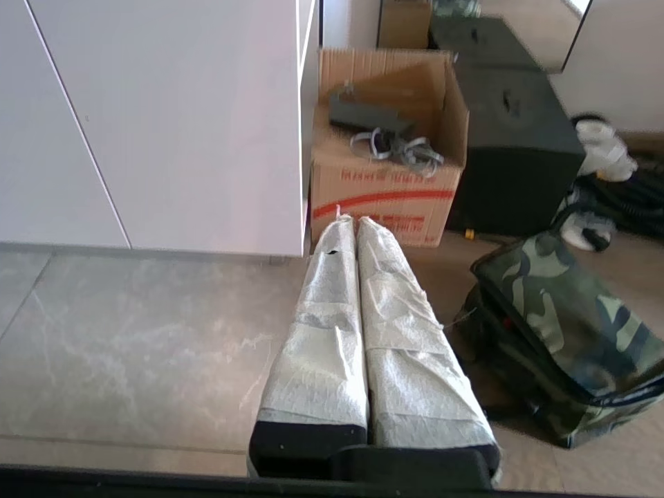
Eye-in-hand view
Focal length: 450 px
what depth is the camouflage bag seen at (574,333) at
0.727 m
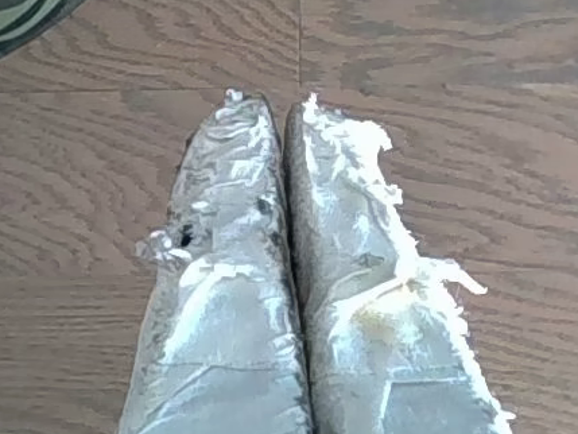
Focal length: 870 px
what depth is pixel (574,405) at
0.616 m
